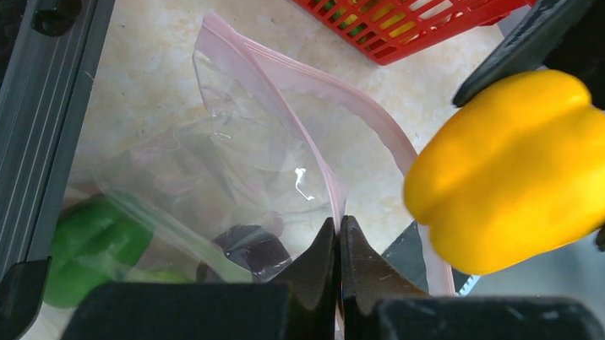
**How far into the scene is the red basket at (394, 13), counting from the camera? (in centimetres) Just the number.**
37.0

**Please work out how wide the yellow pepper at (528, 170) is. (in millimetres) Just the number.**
75

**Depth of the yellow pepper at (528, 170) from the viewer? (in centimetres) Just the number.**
12.8

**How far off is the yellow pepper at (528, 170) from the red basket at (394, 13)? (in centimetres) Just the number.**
29.3

